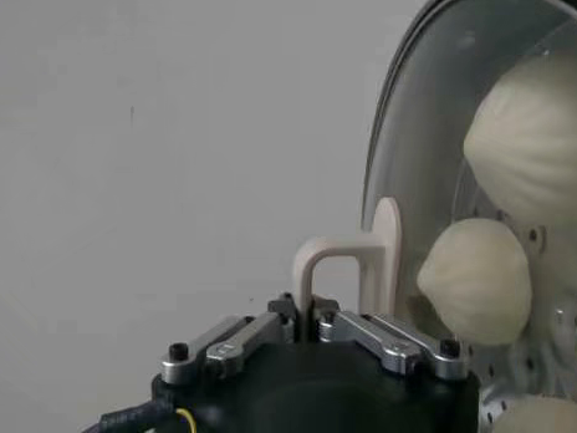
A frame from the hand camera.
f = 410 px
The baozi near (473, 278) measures 6.5 cm across.
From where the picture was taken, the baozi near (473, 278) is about 23.8 cm away.
